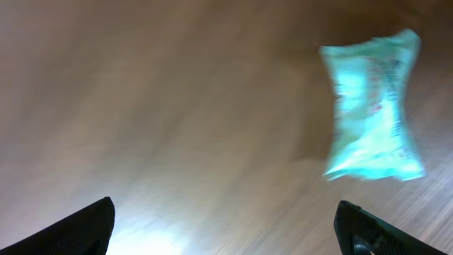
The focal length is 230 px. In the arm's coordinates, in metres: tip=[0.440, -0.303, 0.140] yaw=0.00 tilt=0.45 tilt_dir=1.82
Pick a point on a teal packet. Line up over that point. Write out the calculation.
Teal packet: pixel (373, 151)
Where the gripper would land: (241, 161)
Offset right in the image ≈ 0.106 m
Offset up in the image ≈ 0.016 m
Image right, in the arm's axes = (cos(yaw), sin(yaw)) = (cos(0.00), sin(0.00)) = (1.000, 0.000)
Image up, in the arm's axes = (-sin(yaw), cos(yaw)) = (0.000, 1.000)
Move = offset right × image right + offset up × image up = 0.106 × (1.000, 0.000) + 0.016 × (0.000, 1.000) = (0.106, 0.016) m
New position = tip + move = (0.440, -0.303) + (0.106, 0.016) = (0.546, -0.287) m
Length of the move = √(0.106² + 0.016²) = 0.107 m
Lined up before moving (within 0.02 m)? 0.107 ≥ 0.02, so no
